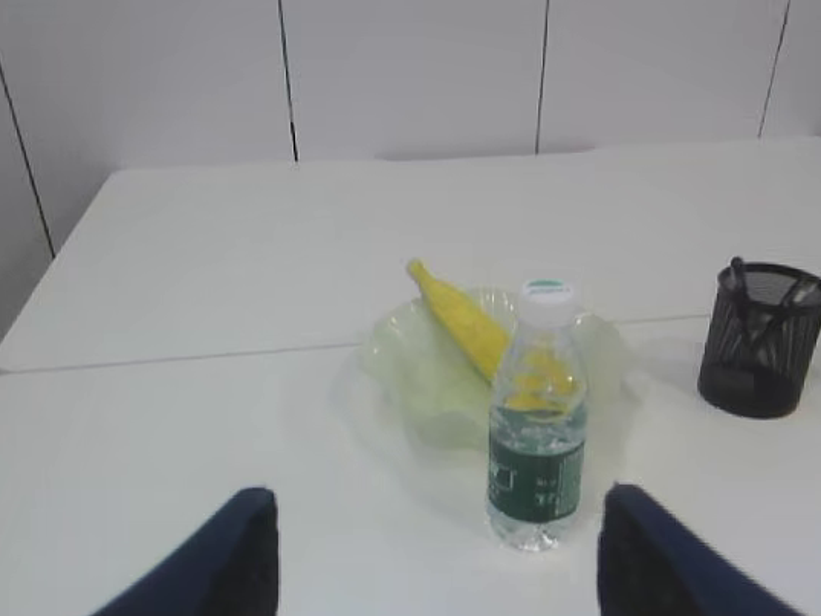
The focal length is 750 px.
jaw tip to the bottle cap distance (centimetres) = 29.2
